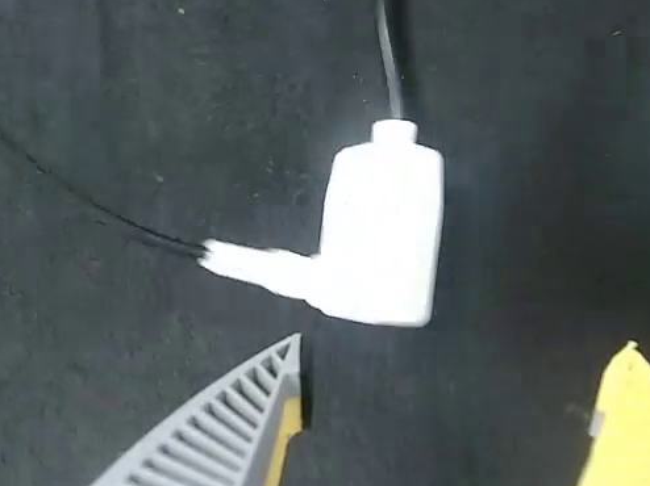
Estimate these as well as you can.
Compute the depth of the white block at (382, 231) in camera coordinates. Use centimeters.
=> 15.1 centimeters
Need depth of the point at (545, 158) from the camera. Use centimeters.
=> 18.1 centimeters
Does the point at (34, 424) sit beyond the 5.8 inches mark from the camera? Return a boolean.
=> true
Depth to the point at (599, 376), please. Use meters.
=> 0.180 meters
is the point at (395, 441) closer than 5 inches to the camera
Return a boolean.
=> false
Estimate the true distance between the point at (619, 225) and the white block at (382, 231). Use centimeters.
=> 7.9 centimeters
